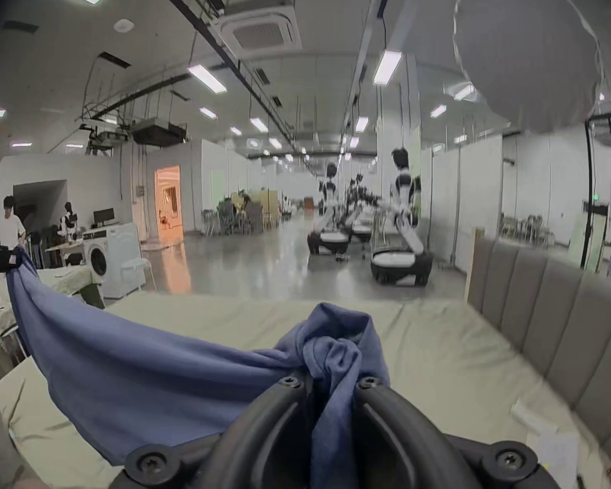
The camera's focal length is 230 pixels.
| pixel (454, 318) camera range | 0.85 m. |
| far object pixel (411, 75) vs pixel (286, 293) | Pixel (411, 75). |
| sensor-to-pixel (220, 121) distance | 8.01 m. |
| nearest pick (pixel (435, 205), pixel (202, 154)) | Pixel (435, 205). |
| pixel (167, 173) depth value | 7.48 m. |
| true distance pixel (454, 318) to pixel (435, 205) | 3.52 m. |
